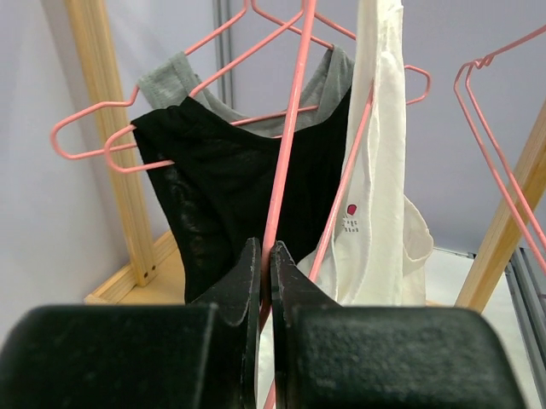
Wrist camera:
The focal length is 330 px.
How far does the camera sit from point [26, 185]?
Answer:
roughly 42.8 centimeters
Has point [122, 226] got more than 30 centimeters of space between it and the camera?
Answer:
yes
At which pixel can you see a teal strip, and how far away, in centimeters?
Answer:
not in view
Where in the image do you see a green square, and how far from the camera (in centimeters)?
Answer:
not found
